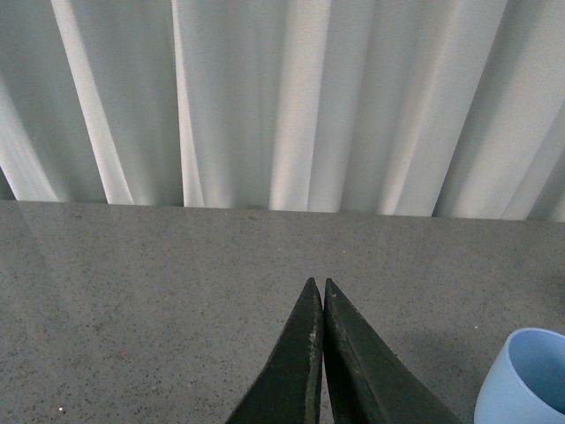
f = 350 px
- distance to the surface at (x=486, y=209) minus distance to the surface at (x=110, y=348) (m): 0.227
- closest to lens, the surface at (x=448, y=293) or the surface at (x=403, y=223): surface at (x=448, y=293)
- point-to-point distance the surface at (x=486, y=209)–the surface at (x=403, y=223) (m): 0.149
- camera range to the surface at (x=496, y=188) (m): 0.571
